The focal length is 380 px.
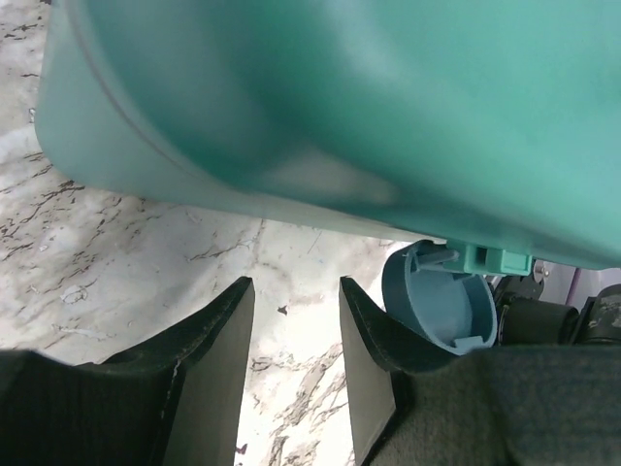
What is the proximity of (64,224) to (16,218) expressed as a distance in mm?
15

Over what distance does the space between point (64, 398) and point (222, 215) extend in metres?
0.154

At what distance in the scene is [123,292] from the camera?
0.164 m

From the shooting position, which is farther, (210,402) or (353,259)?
(353,259)

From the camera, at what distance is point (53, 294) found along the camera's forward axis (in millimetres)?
147

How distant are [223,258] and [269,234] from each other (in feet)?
0.097

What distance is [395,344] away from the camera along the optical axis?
0.082 metres

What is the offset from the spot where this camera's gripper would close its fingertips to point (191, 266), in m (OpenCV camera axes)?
(-0.052, -0.005, 0.033)

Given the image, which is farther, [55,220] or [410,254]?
[55,220]

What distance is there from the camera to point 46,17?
0.140 meters

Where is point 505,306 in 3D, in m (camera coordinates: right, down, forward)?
(0.191, 0.068, 0.376)

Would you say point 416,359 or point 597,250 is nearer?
point 416,359

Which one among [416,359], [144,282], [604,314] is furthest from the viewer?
[604,314]

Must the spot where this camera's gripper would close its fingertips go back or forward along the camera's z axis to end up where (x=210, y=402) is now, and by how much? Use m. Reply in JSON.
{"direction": "back", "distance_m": 0.065}

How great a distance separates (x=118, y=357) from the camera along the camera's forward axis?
0.075 meters

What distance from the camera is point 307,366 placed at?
0.234 m

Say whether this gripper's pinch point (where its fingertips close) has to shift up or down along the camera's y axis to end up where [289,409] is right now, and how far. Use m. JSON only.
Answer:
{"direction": "down", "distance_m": 0.084}

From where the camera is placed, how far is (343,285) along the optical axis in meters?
0.134

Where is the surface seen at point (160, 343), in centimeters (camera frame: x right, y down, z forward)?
(-3.4, 2.3, 8.4)

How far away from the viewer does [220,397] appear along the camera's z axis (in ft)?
0.307

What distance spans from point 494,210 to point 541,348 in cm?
3.3

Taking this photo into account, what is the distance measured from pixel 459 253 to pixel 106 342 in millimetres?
146

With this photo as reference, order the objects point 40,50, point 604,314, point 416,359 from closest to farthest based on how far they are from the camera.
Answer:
point 416,359 → point 40,50 → point 604,314

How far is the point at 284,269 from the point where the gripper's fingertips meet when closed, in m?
0.070

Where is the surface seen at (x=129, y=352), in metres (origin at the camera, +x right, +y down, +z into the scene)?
(-0.038, 0.024, 0.078)

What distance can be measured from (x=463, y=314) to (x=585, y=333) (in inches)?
10.36

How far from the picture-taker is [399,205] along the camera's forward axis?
61mm
